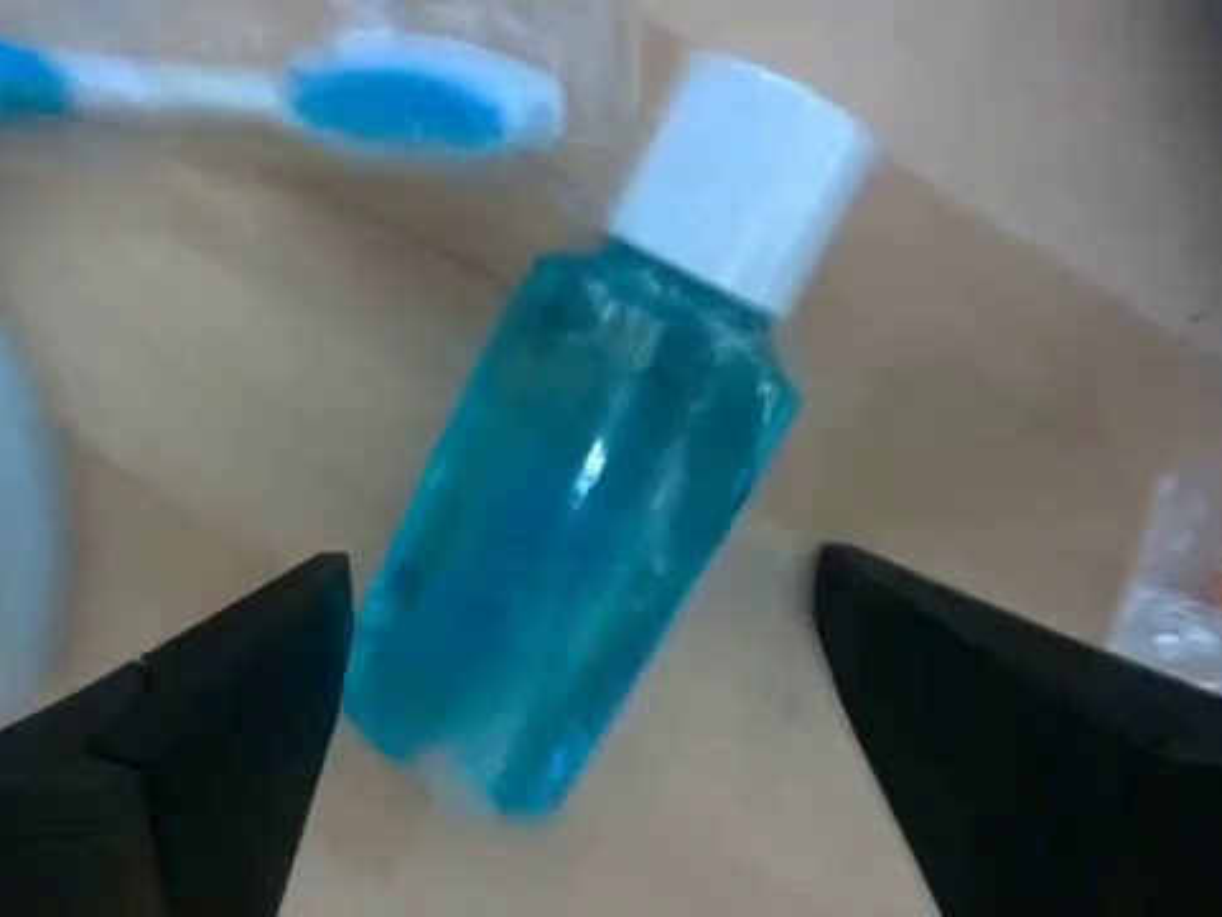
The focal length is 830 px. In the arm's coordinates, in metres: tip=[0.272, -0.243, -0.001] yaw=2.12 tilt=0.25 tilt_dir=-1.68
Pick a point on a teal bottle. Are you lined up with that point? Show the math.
Teal bottle: pixel (589, 510)
Going straight down, the gripper lands at: (602, 591)
Offset right in the picture ≈ -0.001 m
Offset up in the picture ≈ 0.014 m
Picture right, in the arm's axes = (cos(yaw), sin(yaw)) = (cos(2.12), sin(2.12)) = (-0.522, 0.853)
Picture up, in the arm's axes = (-sin(yaw), cos(yaw)) = (-0.853, -0.522)
Move = offset right · picture right + offset up · picture up = -0.001 · (-0.522, 0.853) + 0.014 · (-0.853, -0.522) = (-0.011, -0.008) m
New position = tip + move = (0.272, -0.243) + (-0.011, -0.008) = (0.261, -0.251) m
Length of the move = √((-0.011)² + (-0.008)²) = 0.014 m
Lined up (within 0.02 m)? 0.014 < 0.02, so yes
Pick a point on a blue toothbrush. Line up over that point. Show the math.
Blue toothbrush: pixel (120, 82)
Going straight down, the gripper lands at: (602, 591)
Offset right in the picture ≈ -0.068 m
Offset up in the picture ≈ 0.066 m
Picture right, in the arm's axes = (cos(yaw), sin(yaw)) = (cos(2.12), sin(2.12)) = (-0.522, 0.853)
Picture up, in the arm's axes = (-sin(yaw), cos(yaw)) = (-0.853, -0.522)
Move = offset right · picture right + offset up · picture up = -0.068 · (-0.522, 0.853) + 0.066 · (-0.853, -0.522) = (-0.021, -0.092) m
New position = tip + move = (0.272, -0.243) + (-0.021, -0.092) = (0.251, -0.335) m
Length of the move = √((-0.021)² + (-0.092)²) = 0.094 m
Already lined up (within 0.02 m)? 0.094 ≥ 0.02, so no
